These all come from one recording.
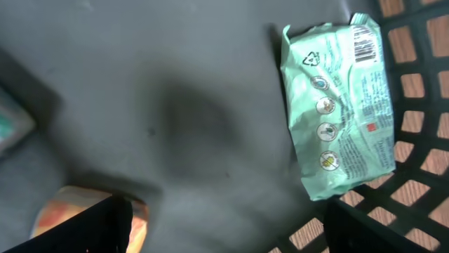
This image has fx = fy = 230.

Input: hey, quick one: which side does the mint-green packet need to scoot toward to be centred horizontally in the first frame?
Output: left
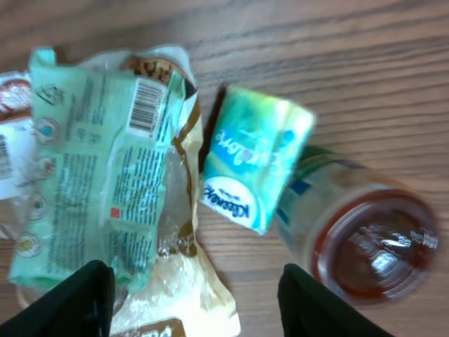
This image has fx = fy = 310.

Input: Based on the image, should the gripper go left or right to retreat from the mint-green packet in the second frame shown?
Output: right
